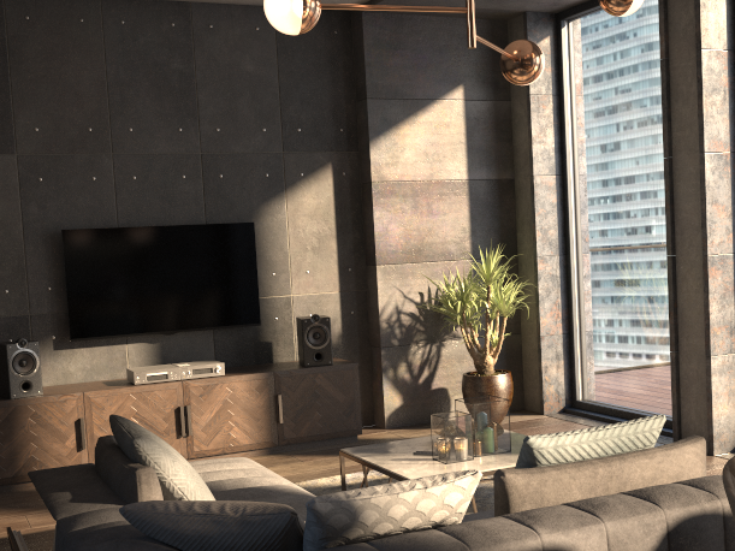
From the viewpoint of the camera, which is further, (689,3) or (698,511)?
(689,3)

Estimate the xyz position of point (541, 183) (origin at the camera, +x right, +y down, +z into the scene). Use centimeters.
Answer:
(130, -69, 789)

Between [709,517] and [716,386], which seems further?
[716,386]

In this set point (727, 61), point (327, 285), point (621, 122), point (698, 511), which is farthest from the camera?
point (327, 285)

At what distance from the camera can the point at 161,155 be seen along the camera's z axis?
7.35 metres

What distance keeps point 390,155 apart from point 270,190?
905 millimetres

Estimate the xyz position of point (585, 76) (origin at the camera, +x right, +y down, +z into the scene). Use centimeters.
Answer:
(158, -145, 768)

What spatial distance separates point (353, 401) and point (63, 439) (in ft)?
6.20

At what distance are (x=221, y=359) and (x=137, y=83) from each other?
1.93 meters

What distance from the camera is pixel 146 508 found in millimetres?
2980

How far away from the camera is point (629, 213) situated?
287 inches

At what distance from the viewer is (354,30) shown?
7.83 meters

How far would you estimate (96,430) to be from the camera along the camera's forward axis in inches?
263

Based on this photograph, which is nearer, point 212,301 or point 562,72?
point 212,301

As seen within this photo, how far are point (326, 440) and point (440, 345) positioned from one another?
122 centimetres

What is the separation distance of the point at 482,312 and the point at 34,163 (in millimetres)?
3325

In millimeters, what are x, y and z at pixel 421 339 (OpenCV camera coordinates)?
(405, 480, 7889)

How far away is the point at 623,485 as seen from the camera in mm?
3219

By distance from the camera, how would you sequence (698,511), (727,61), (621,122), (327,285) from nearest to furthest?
1. (698,511)
2. (727,61)
3. (621,122)
4. (327,285)

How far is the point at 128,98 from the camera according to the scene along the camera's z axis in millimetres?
7264

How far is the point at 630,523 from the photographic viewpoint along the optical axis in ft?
9.62

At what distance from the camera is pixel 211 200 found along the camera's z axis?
7477 millimetres

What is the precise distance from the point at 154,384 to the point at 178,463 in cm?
315
